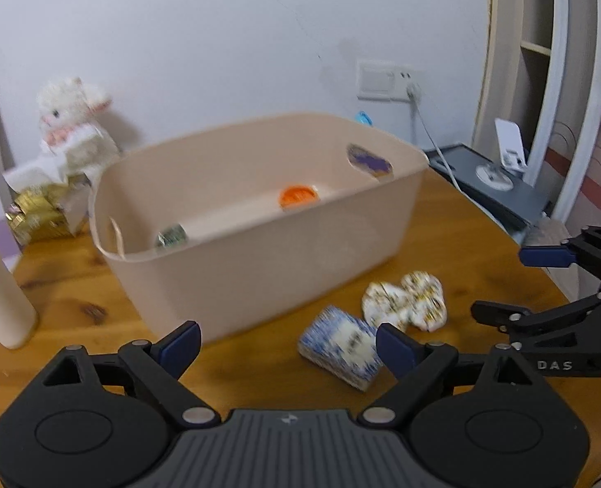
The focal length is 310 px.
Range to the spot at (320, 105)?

0.586 m from the camera.

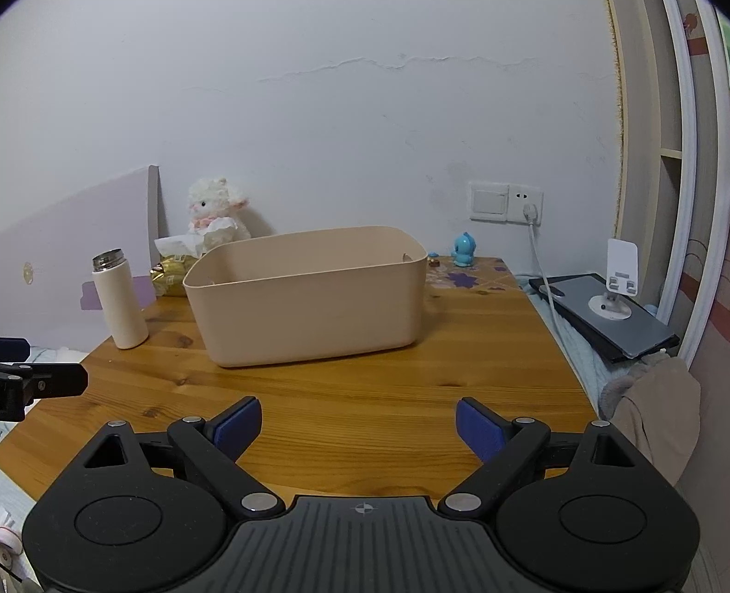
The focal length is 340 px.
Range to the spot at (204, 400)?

0.339 m from the camera.

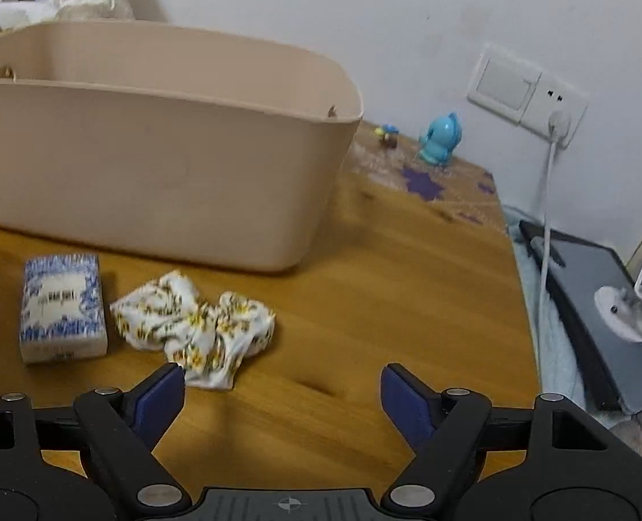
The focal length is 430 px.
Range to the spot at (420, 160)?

0.522 m from the camera.

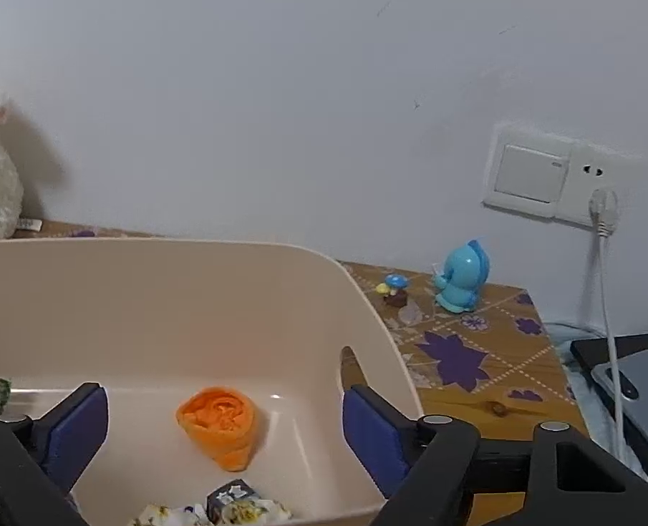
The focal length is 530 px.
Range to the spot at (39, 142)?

0.515 m from the camera.

